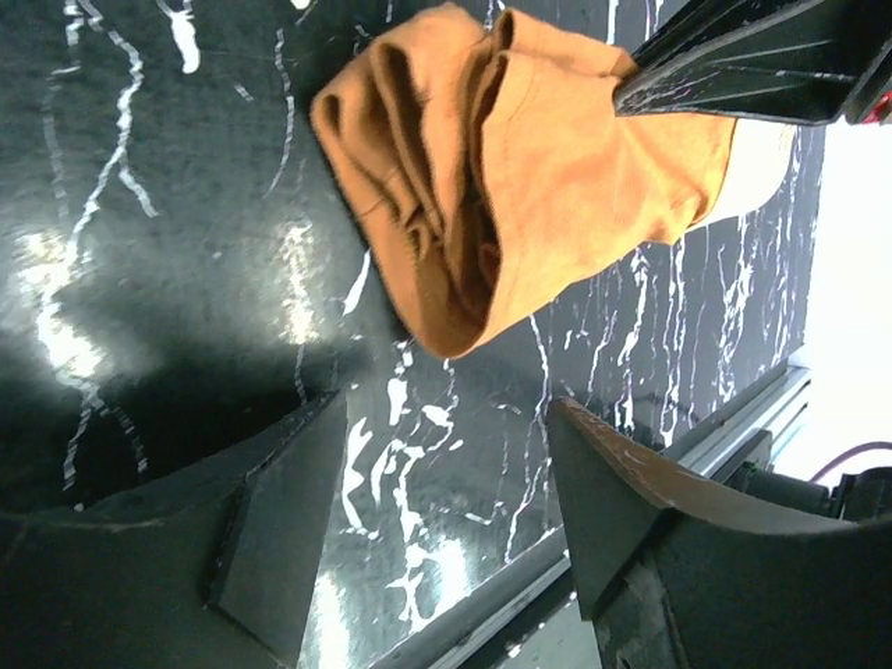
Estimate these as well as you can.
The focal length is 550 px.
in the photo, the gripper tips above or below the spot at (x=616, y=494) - above
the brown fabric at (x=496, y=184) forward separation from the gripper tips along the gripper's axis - 0.05 m
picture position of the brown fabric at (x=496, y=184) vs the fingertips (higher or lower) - higher
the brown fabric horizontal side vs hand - right
